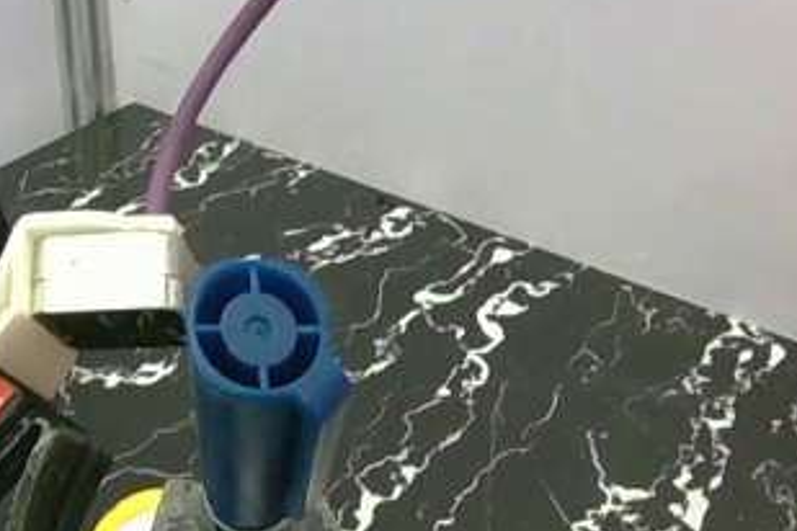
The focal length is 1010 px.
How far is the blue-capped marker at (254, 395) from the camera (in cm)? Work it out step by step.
Physical span ≈ 1.3 cm
Edge pixels: (197, 401), (348, 386)
Apparent span = √((348 − 197)² + (401 − 386)²) = 152 px
Distance = focal length × physical span / apparent span = 1010 × 1.3 / 152 = 8.6 cm
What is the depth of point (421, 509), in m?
0.492
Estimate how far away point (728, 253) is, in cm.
61.4
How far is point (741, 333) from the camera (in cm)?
61.4
